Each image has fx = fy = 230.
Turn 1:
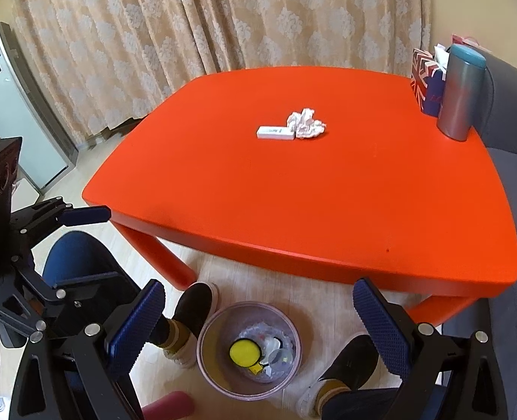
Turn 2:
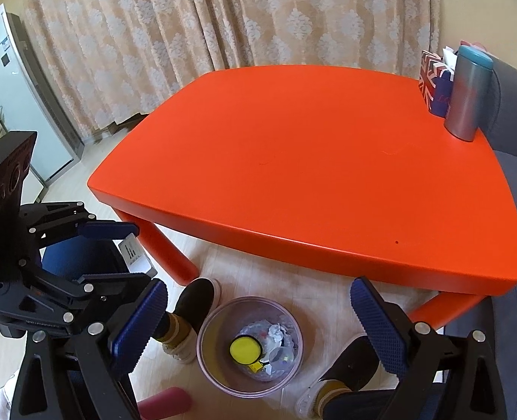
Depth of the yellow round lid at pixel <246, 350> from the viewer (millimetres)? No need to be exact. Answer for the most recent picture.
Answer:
478 mm
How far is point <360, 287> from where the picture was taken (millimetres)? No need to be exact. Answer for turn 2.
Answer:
98 mm
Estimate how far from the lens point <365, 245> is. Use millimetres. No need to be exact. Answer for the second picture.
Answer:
196 mm
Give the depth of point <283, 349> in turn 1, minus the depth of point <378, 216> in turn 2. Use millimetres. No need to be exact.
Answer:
290 mm
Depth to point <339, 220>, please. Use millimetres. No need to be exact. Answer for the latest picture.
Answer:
218 mm
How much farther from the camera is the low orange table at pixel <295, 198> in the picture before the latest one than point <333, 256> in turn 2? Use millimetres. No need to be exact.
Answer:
51 mm
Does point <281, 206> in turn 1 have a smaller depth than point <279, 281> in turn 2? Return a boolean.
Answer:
true
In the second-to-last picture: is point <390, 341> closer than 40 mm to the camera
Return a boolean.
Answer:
false
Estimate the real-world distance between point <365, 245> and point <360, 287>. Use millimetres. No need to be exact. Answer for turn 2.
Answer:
111 mm
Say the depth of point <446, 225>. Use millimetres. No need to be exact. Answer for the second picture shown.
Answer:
186 mm
